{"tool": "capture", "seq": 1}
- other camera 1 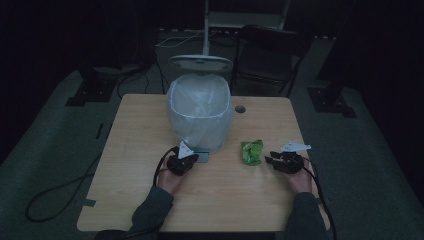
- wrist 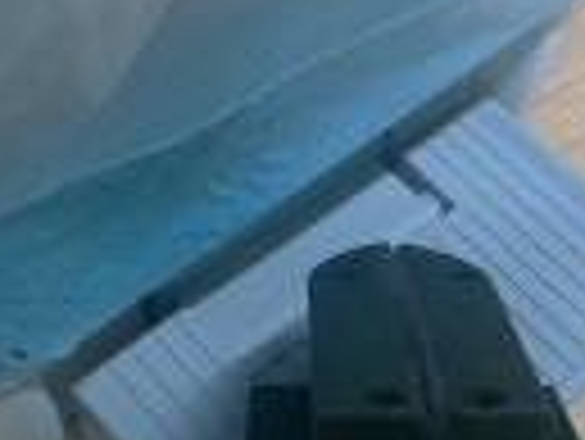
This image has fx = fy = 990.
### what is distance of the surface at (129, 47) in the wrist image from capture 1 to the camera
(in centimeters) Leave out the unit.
6.7

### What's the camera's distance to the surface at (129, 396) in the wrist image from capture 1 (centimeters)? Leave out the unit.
9.5

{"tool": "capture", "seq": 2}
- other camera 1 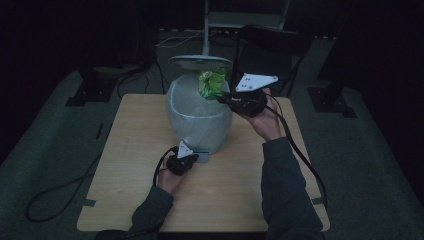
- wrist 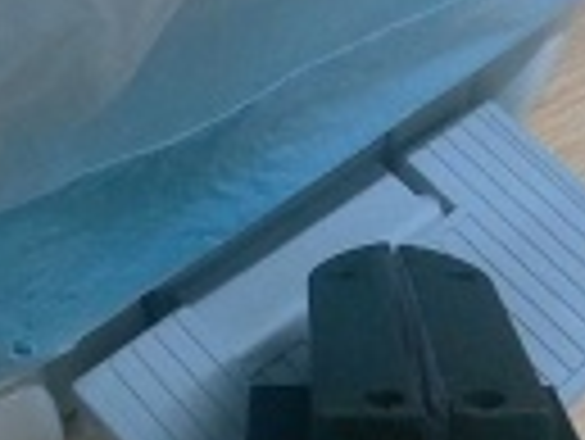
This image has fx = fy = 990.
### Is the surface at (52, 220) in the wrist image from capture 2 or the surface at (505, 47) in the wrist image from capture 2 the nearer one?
surface at (52, 220) in the wrist image from capture 2

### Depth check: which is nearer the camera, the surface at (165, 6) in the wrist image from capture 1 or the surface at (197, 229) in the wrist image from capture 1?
surface at (165, 6) in the wrist image from capture 1

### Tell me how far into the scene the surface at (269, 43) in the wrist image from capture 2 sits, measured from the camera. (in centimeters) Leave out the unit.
8.0

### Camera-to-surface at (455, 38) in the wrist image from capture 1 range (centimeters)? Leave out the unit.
10.3

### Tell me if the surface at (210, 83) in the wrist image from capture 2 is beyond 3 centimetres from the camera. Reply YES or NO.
YES

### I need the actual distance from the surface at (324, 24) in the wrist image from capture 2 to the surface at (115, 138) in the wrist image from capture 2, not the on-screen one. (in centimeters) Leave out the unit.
2.1

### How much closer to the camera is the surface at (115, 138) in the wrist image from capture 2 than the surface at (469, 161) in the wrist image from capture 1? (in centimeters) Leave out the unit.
4.1

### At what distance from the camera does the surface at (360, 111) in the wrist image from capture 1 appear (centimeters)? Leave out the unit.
10.0

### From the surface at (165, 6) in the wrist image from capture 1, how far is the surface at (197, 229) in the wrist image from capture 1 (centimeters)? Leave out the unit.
3.3

